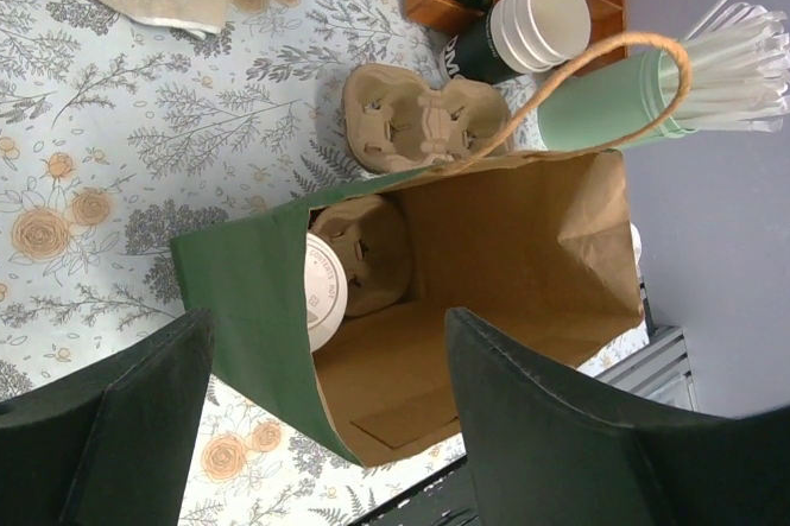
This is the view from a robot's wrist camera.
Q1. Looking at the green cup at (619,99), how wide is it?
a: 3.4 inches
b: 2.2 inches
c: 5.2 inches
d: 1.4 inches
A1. a: 3.4 inches

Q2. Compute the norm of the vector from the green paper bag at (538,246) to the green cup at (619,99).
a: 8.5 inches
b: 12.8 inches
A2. b: 12.8 inches

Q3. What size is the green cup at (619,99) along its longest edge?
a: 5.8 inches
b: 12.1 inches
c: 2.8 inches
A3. a: 5.8 inches

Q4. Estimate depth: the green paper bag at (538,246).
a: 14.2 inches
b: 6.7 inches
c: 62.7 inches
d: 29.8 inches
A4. a: 14.2 inches

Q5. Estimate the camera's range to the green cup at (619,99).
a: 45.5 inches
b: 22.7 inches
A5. b: 22.7 inches

